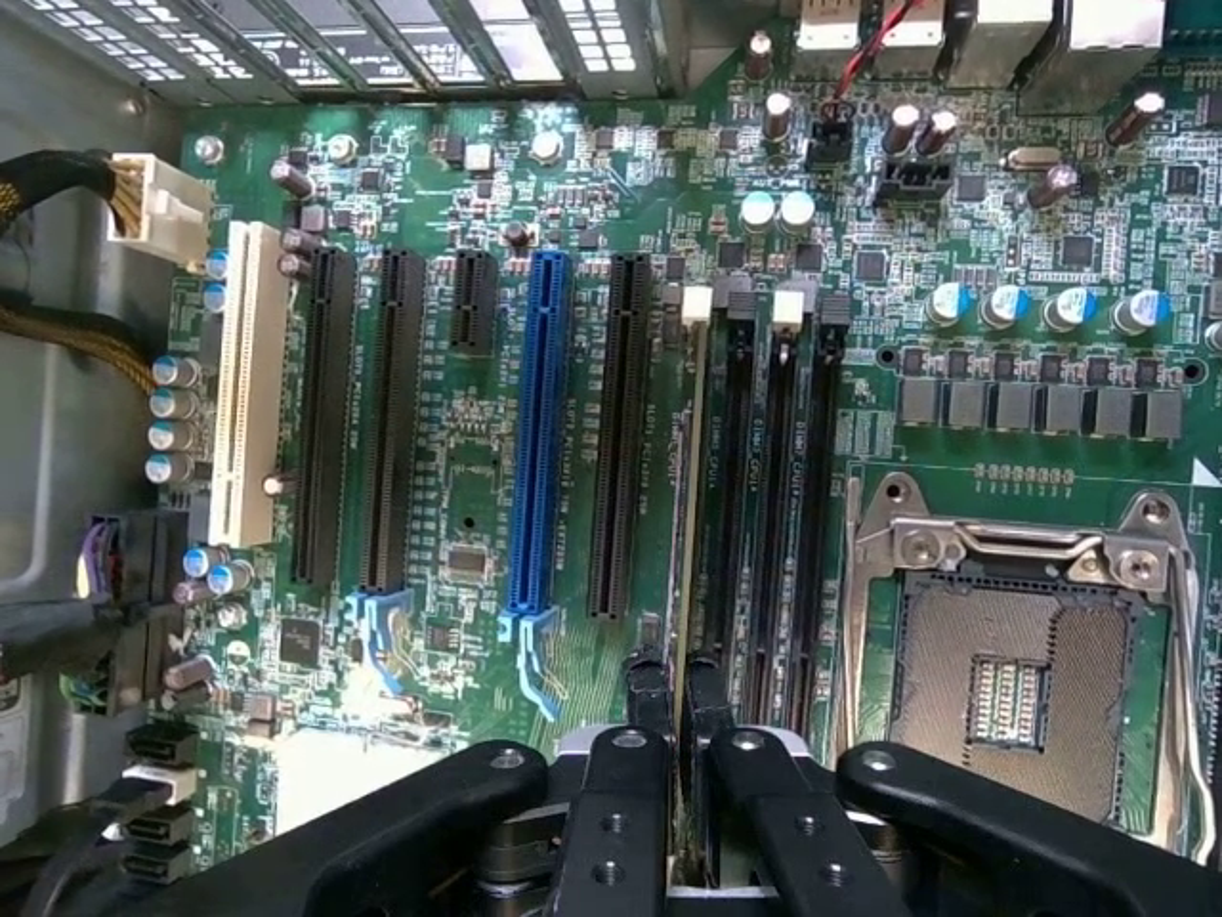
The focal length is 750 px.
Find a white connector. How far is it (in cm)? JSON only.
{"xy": [176, 201], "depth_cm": 19.8}
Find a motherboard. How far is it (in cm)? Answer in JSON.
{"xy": [778, 381], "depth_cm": 18.1}
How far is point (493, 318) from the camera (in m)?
0.20
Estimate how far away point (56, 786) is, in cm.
20.6
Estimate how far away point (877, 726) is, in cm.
17.9
